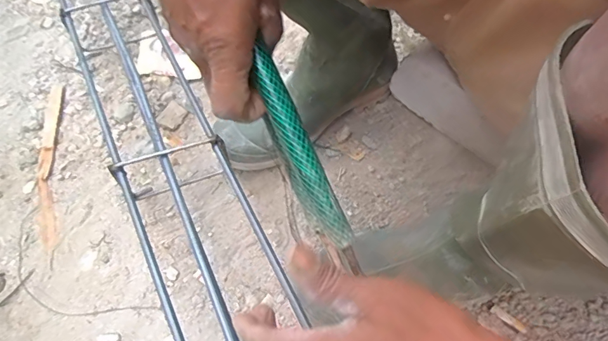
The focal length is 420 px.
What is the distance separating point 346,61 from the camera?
49.0cm

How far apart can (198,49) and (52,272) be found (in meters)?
0.341

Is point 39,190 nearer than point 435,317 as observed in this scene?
No

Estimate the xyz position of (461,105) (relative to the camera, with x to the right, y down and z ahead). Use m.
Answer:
(0.186, -0.077, 0.499)

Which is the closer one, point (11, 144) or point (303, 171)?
point (303, 171)

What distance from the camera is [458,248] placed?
1.166 feet

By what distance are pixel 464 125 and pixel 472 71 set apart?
14.3cm

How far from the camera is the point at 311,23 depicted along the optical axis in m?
0.460

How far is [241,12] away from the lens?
0.252 meters

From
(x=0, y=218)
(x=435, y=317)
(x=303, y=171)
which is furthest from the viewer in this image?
(x=0, y=218)

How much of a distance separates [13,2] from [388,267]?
766 mm

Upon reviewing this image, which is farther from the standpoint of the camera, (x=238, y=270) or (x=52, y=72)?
(x=52, y=72)

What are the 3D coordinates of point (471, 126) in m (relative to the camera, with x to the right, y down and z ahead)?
(0.202, -0.053, 0.508)

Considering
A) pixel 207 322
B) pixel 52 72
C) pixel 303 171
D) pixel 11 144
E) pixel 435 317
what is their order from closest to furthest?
pixel 435 317 < pixel 303 171 < pixel 207 322 < pixel 11 144 < pixel 52 72

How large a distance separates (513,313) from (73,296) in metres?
0.459

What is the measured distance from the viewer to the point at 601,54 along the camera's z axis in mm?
134

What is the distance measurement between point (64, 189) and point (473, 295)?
47.8 cm

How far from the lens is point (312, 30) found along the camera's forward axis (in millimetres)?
465

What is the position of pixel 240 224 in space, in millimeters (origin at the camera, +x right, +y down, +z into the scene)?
(-74, 63, 496)

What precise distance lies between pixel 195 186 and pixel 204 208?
1.23 inches

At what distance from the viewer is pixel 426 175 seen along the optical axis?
1.707 feet

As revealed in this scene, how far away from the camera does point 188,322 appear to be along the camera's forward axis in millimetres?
434

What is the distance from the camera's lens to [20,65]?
25.02 inches
